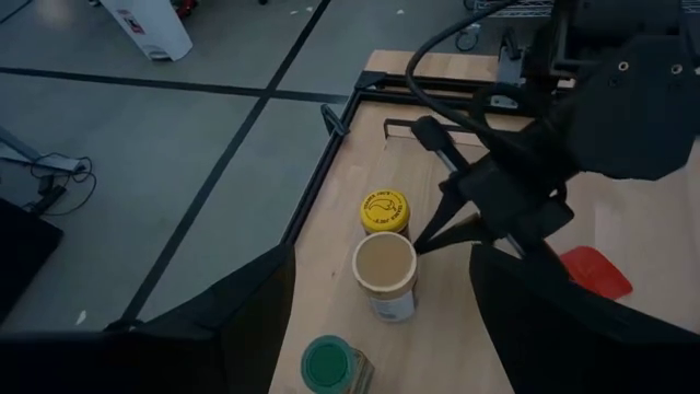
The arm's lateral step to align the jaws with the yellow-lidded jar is 2.1 centimetres to the right.
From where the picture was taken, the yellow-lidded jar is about 34.6 centimetres away.
